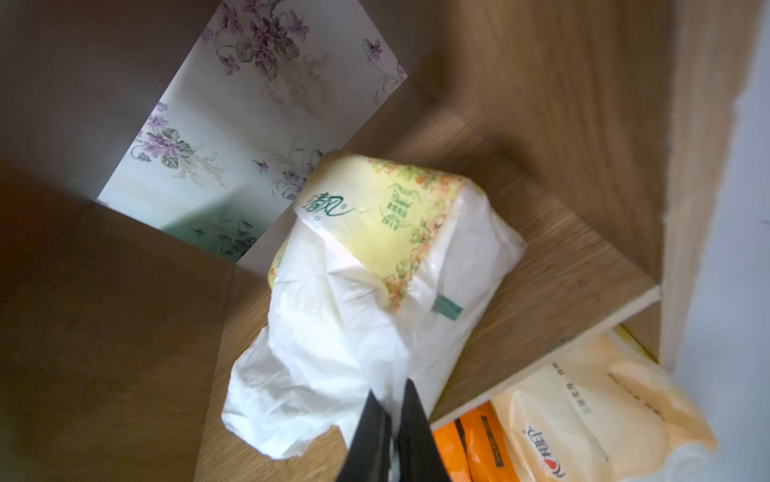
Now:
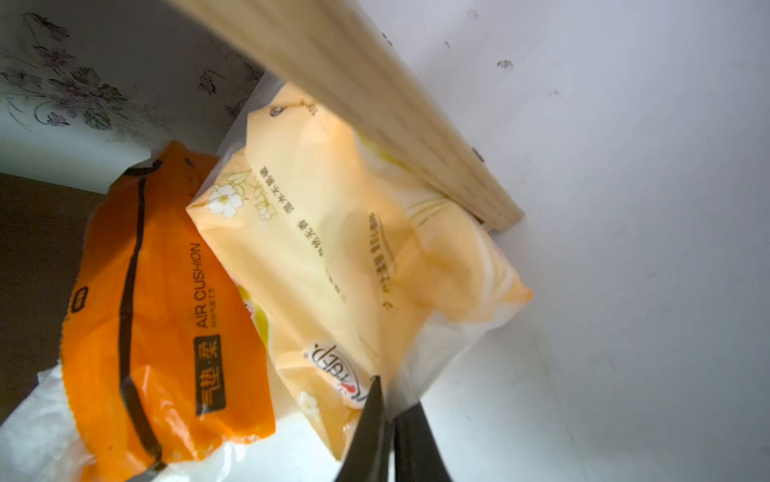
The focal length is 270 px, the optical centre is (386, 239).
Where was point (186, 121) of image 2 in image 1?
hidden
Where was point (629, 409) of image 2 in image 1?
out of view
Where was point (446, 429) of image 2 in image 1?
out of view
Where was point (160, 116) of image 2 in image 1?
hidden
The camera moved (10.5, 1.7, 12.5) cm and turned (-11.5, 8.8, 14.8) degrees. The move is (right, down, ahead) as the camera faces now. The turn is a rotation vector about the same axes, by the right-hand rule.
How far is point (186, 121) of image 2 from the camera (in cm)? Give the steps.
Match in image 1: hidden, so can't triangulate
Depth by eye ≈ 33.6 cm
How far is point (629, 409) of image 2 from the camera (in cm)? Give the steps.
Match in image 1: out of view, so can't triangulate
Depth by eye ≈ 8.7 cm
